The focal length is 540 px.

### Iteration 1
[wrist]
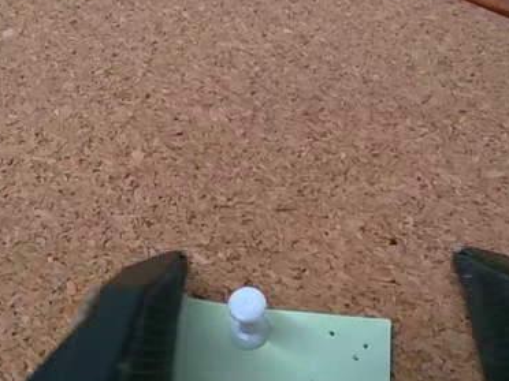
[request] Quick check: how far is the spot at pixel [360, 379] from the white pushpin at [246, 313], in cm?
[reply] 2.5
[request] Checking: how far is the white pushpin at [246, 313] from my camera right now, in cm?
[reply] 9.4
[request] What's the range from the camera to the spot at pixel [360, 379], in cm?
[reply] 9.8
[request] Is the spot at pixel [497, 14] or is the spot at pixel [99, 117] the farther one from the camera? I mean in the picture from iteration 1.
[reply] spot at pixel [497, 14]
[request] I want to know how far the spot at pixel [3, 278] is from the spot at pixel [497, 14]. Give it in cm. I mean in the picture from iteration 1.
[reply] 15.6

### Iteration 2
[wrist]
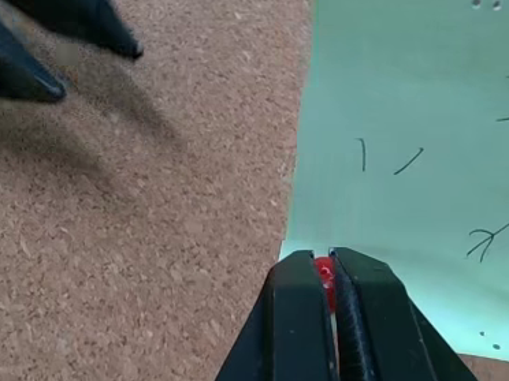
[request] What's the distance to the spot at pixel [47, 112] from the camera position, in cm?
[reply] 19.4
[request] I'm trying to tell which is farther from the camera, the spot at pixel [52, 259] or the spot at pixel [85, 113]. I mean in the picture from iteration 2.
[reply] spot at pixel [85, 113]
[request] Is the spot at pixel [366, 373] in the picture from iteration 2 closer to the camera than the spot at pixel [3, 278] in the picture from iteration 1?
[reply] Yes
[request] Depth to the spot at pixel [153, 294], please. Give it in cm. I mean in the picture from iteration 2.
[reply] 15.7
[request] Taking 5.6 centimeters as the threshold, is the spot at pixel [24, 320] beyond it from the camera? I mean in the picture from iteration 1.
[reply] Yes
